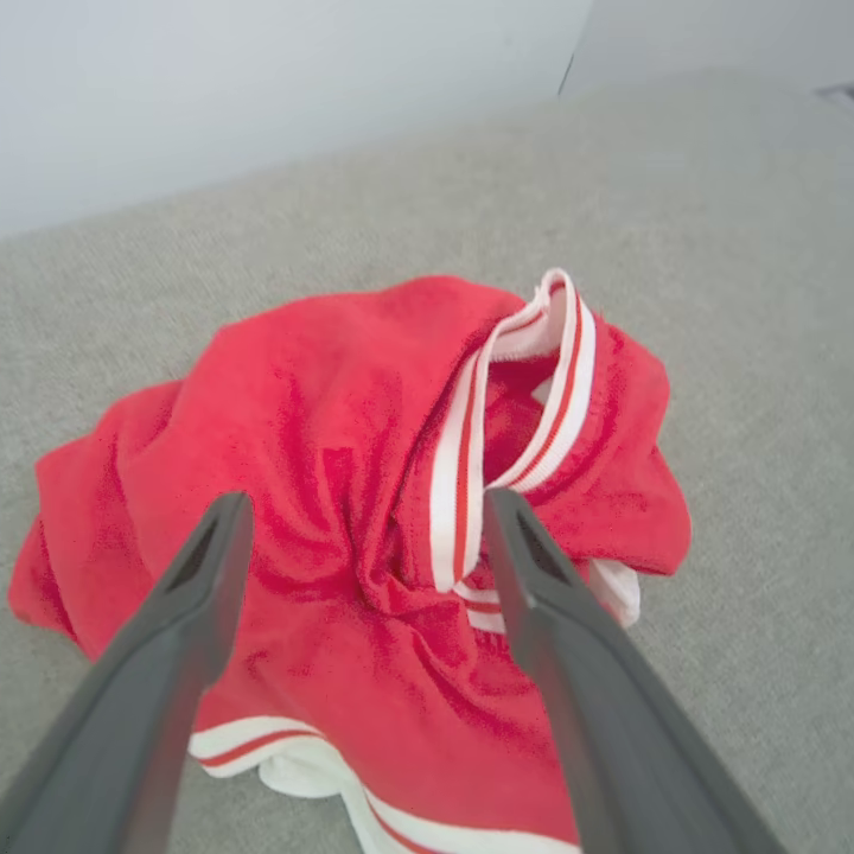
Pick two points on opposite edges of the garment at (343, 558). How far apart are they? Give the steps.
Real size ≈ 18.0 cm
Edge pixels: (263, 779), (446, 276)
Size in pixels = √((446 − 263)² + (779 − 276)²) = 535 px
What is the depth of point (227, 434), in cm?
17.9
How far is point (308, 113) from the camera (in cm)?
51.8
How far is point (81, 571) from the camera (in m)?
0.181
